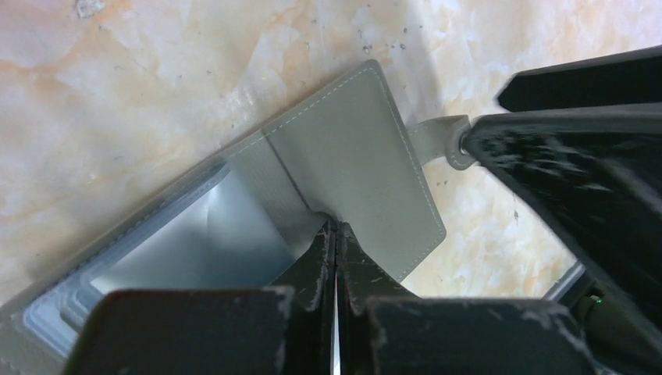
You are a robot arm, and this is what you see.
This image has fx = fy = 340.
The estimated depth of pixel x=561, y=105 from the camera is 0.12 meters.
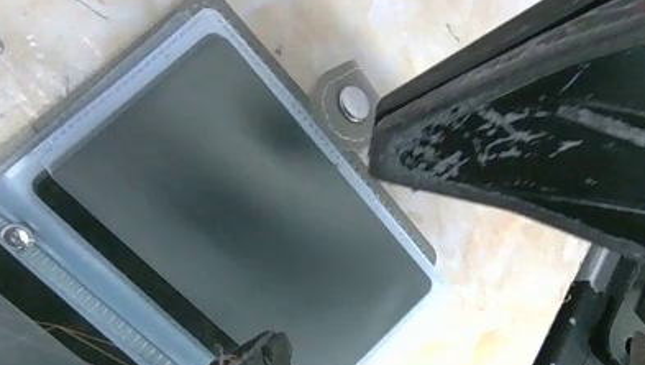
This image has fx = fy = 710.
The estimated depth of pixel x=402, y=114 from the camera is 0.13 meters.
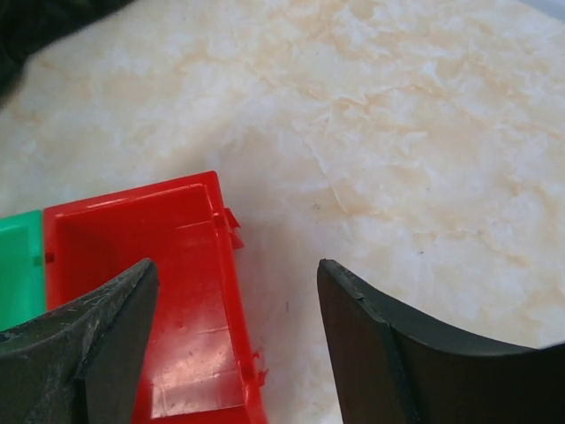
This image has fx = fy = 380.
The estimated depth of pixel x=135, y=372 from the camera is 0.11 meters.
